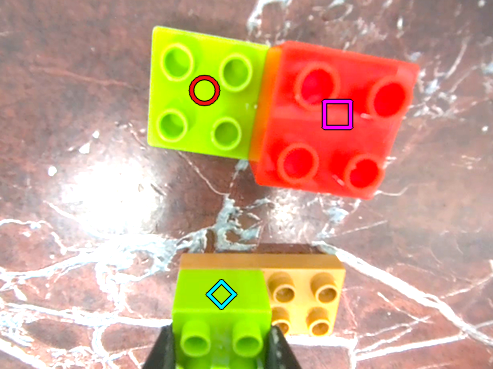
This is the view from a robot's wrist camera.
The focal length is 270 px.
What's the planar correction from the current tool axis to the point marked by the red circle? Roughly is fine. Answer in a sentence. Adjust 0 cm left and 8 cm up.
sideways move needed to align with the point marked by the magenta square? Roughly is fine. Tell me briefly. Best guess: 3 cm right.
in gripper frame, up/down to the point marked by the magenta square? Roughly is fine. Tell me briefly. About 7 cm up.
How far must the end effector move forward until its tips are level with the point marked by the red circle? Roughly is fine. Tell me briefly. Approx. 2 cm.
